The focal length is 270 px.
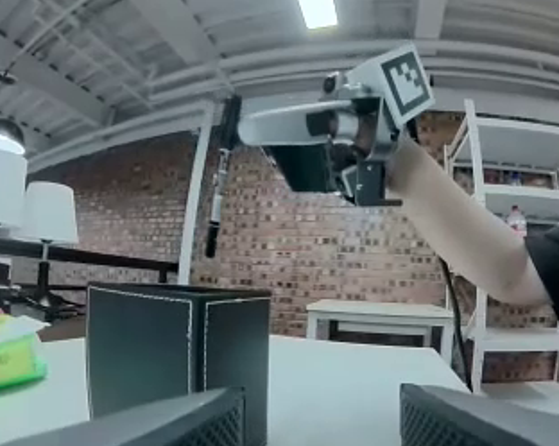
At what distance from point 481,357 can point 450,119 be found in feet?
6.474

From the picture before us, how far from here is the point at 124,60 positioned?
2458mm

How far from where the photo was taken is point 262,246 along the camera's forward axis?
7.427 ft

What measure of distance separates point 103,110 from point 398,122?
171.64 inches

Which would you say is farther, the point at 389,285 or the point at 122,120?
the point at 122,120

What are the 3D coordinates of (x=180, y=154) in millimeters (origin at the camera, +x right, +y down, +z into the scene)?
(-1078, -743, 2893)

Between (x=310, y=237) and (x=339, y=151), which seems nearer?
(x=339, y=151)

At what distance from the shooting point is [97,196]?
322.8cm

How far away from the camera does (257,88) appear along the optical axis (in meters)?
2.669

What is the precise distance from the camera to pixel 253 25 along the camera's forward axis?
7.206ft

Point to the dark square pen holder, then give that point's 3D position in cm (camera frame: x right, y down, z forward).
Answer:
[180, 341], at (-5.0, 5.7, 12.3)

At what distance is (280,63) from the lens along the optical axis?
7.634 feet

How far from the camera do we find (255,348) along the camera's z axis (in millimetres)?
168

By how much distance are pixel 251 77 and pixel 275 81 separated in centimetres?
27.4

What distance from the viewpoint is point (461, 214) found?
263mm

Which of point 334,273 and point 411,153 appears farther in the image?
point 334,273

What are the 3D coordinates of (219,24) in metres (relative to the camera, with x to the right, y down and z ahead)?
(-0.580, -1.798, 2.206)

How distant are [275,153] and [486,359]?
7.047 feet
